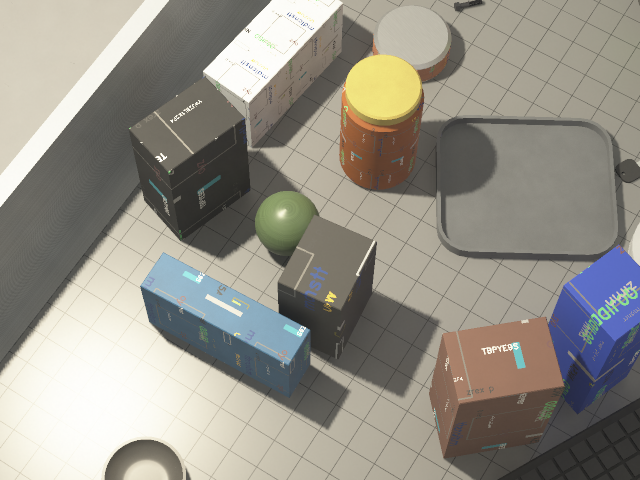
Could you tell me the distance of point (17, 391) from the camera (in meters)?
1.40

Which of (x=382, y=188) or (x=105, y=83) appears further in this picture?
(x=382, y=188)

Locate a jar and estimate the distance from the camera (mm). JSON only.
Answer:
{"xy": [380, 121], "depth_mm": 1381}

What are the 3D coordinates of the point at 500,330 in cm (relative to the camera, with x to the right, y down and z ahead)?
(16.0, 8.0, 126.6)

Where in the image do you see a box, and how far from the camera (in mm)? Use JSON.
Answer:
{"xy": [227, 324], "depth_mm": 1340}

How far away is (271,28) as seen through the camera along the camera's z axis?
58.34 inches

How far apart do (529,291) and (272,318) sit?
0.930 feet

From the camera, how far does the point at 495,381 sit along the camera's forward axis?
1245 mm

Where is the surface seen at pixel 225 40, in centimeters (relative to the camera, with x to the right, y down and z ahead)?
(-10.5, -22.3, 159.0)

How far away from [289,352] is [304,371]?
8.6 cm

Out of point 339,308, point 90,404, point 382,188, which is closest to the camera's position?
point 339,308

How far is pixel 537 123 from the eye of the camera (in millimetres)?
1537

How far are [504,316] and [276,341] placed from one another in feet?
0.83

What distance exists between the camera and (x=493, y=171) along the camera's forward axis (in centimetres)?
151.4

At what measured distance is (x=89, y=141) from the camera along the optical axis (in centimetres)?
140.1

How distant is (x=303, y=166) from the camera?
1.52 meters

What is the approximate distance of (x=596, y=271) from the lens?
125.5 centimetres

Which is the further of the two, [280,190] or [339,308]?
[280,190]

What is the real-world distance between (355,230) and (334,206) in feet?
0.12
